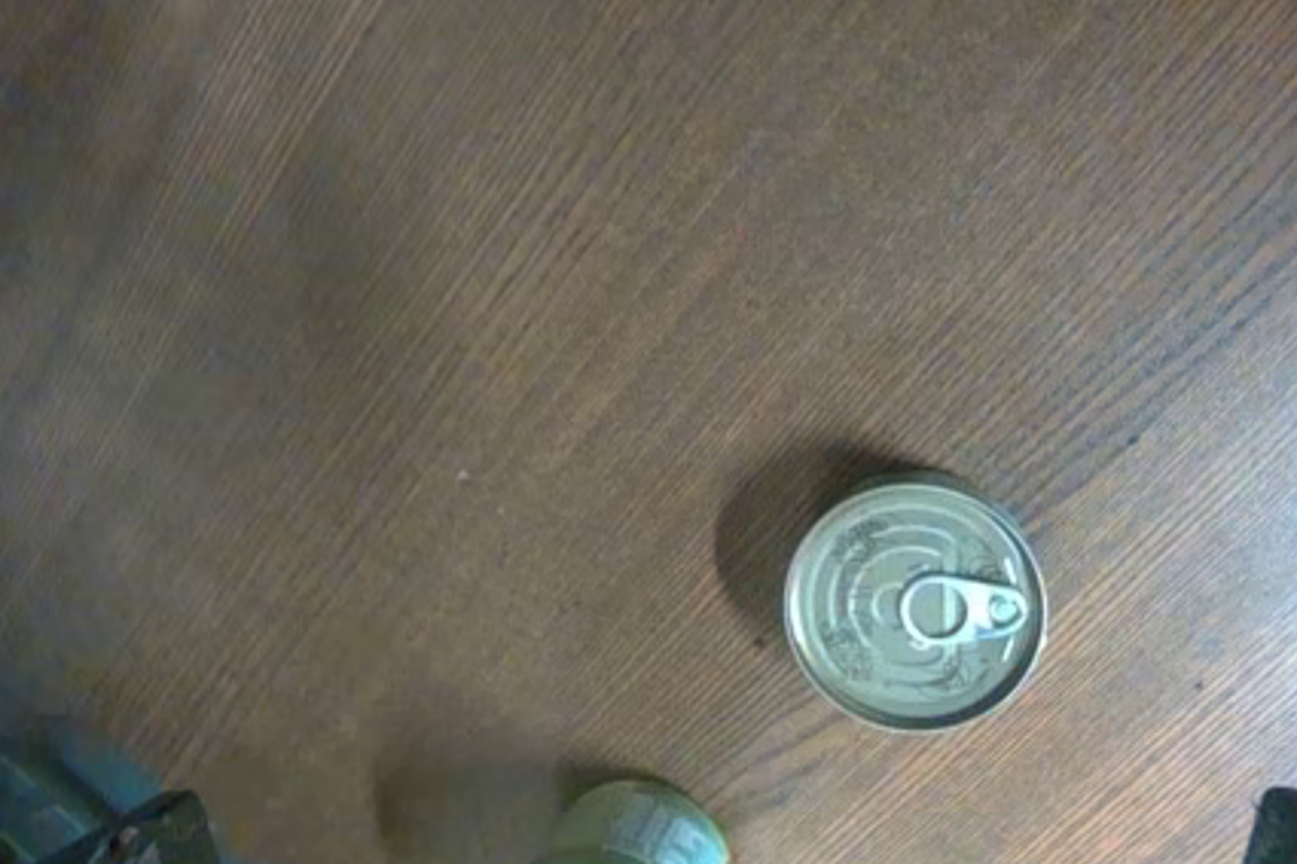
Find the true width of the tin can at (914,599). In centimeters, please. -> It measures about 7.5cm.
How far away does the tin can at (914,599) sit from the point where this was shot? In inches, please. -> Around 11.4in.
